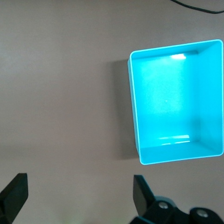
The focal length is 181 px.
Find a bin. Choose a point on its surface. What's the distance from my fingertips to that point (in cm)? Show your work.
Where the fingertips would meet: pixel (82, 178), depth: about 16.4 cm
Bin: pixel (176, 158), depth: about 52.7 cm
Forward = object depth - fingertip depth = 52.7 - 16.4 = 36.3 cm
Right of the fingertips: about 25.5 cm
Down from the fingertips: about 7.6 cm
Total distance = sqrt(forward^2 + right^2 + down^2) = sqrt(36.3^2 + 25.5^2 + 7.6^2) = 45.0 cm
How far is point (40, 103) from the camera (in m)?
0.60
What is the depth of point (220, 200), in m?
0.65
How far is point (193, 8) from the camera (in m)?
0.54
